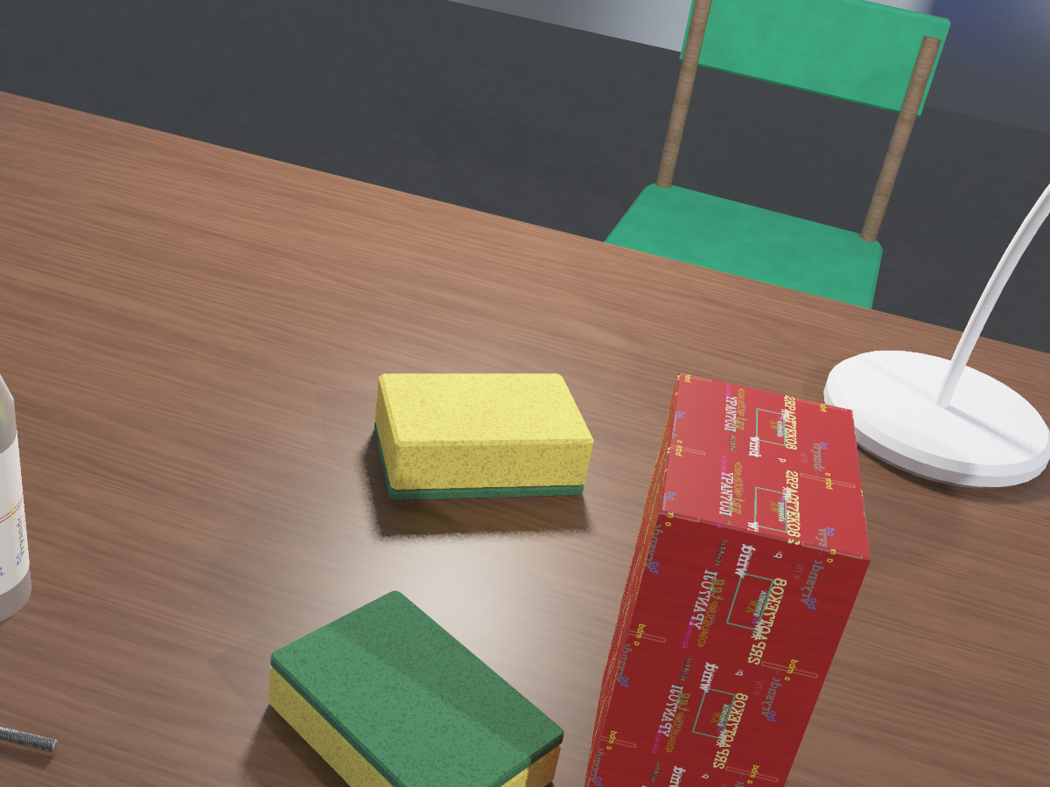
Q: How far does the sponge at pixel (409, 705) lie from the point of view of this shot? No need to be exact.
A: Depth: 47 cm.
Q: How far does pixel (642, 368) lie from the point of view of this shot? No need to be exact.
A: Depth: 80 cm.
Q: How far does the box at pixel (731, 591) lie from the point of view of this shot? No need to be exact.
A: Depth: 39 cm.
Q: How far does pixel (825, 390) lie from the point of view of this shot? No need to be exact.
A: Depth: 79 cm.
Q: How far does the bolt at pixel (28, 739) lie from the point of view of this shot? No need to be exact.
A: Depth: 46 cm.
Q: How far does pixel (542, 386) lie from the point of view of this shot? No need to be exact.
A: Depth: 68 cm.
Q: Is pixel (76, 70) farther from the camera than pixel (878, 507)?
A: Yes
